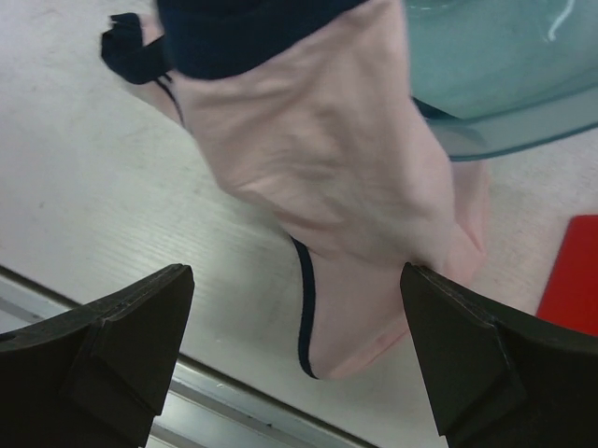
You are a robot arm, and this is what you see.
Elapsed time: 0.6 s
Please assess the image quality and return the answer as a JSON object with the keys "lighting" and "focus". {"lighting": "dim and soft", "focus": "somewhat soft, with blur on the upper part of the fabric"}
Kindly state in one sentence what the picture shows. The picture shows a pink cloth item with dark edging above a pale surface, seen between the black fingers of a gripper, with a translucent teal object and a red object nearby.
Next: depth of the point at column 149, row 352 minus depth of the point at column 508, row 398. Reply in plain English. My estimate is 3.2 centimetres.
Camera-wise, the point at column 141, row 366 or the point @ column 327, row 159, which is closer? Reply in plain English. The point at column 141, row 366, I think.
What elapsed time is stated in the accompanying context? 0.6 s
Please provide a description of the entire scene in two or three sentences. A pale pink fabric item with dark trim hangs down over a light-coloured surface, with two black gripper fingers visible at the lower edge of the view. A translucent teal, curved object appears at the upper right, and part of a red object is visible at the right edge. A pale, rail-like strip crosses the lower left of the scene.
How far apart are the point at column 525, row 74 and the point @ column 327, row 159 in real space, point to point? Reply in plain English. 17.1 centimetres or so.
